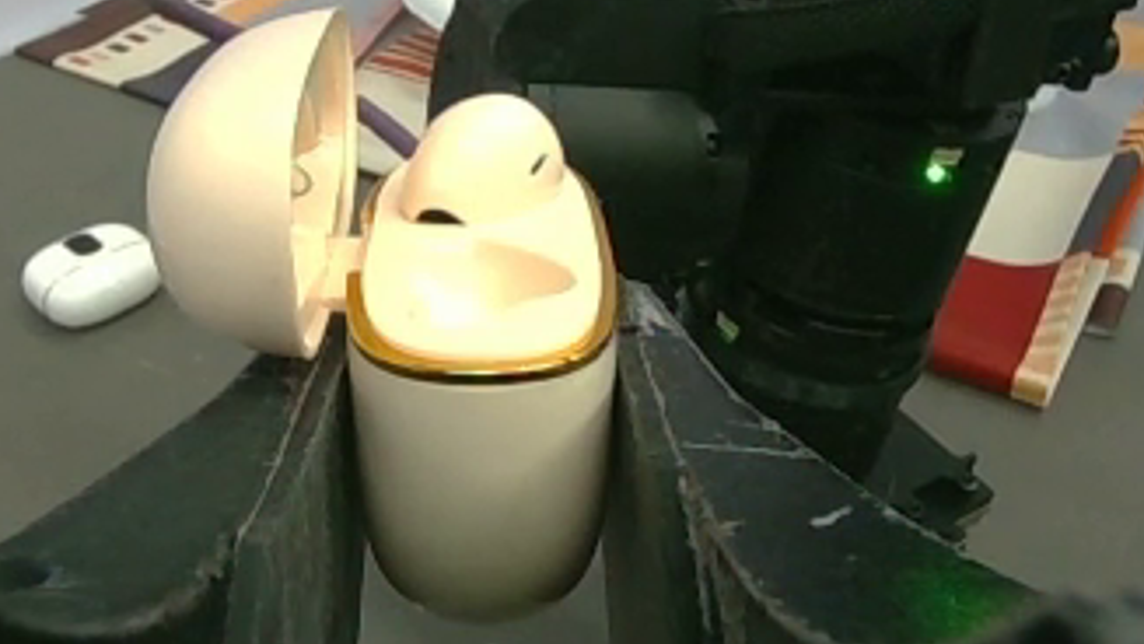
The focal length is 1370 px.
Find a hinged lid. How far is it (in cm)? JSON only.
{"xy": [253, 173], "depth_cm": 10.4}
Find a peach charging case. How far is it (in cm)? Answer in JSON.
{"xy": [477, 316], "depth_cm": 10.9}
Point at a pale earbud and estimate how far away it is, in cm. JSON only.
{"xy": [484, 166], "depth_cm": 12.6}
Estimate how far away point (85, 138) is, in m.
0.680
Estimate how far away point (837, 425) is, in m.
0.308
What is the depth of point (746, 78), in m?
0.263
